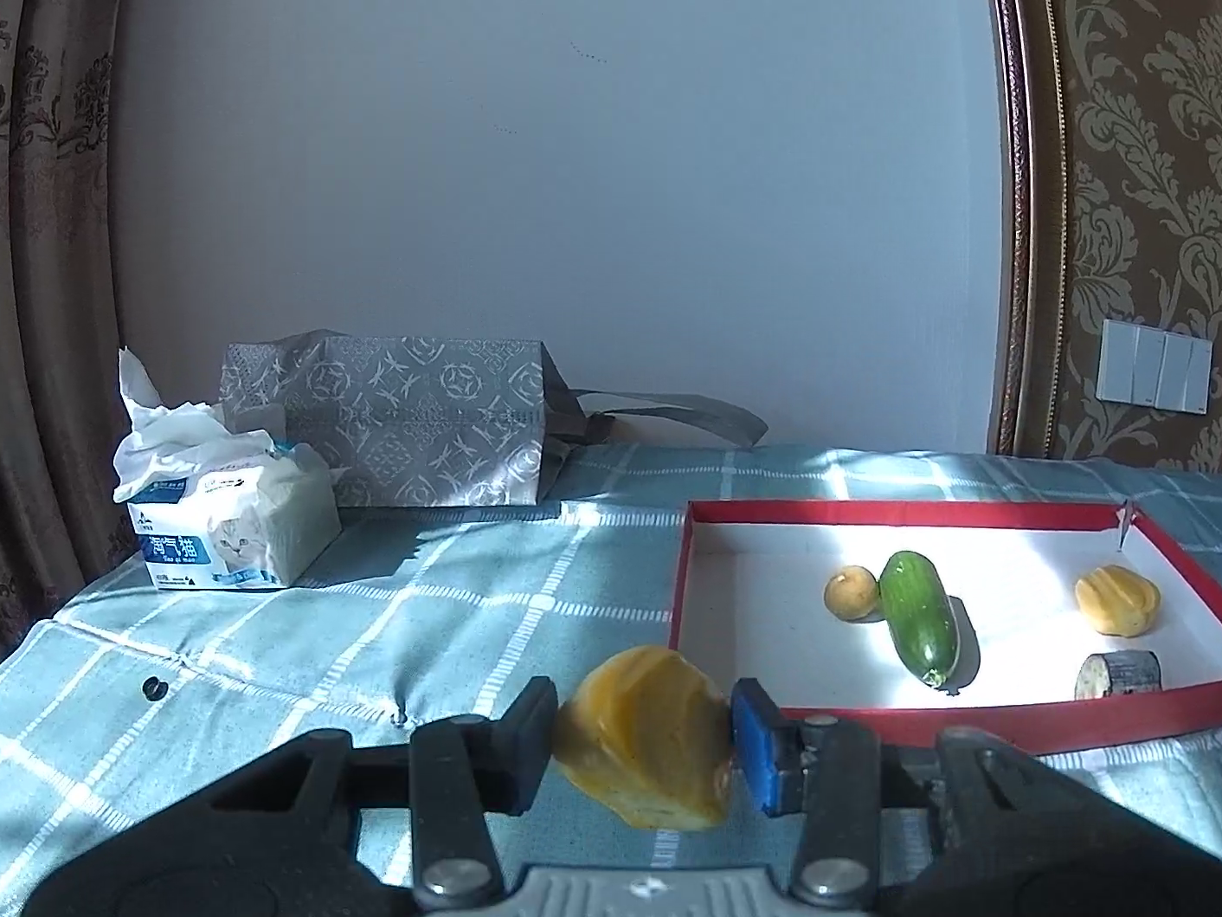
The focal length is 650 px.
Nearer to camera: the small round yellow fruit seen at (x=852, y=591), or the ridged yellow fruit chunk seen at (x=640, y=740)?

the ridged yellow fruit chunk

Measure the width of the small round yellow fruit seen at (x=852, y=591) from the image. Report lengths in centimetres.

approximately 2.8cm

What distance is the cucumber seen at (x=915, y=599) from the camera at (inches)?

approximately 11.1in

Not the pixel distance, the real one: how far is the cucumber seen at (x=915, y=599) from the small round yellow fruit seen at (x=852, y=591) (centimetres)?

approximately 3.5cm

